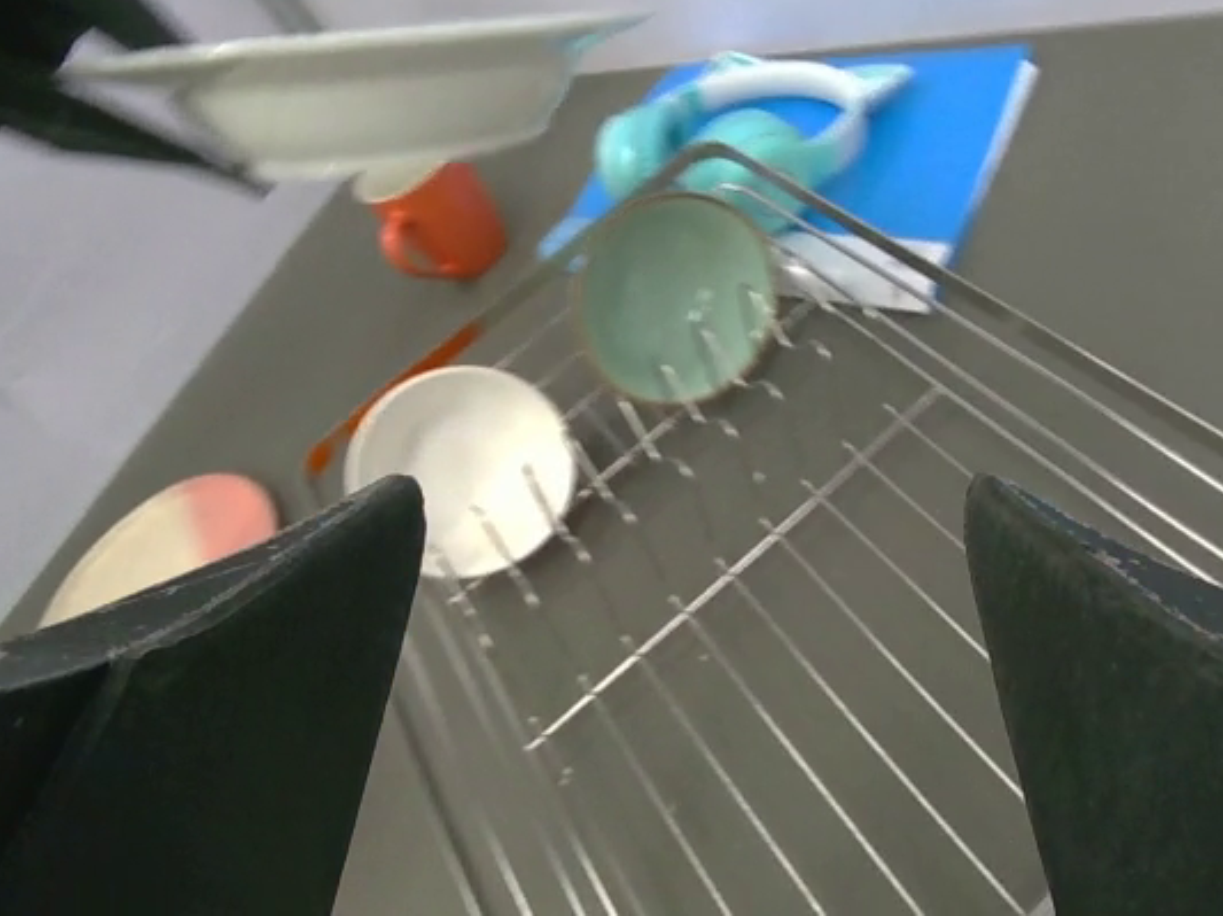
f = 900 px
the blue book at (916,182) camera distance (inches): 24
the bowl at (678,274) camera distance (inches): 21
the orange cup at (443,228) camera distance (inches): 27
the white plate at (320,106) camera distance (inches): 11
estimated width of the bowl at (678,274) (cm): 11
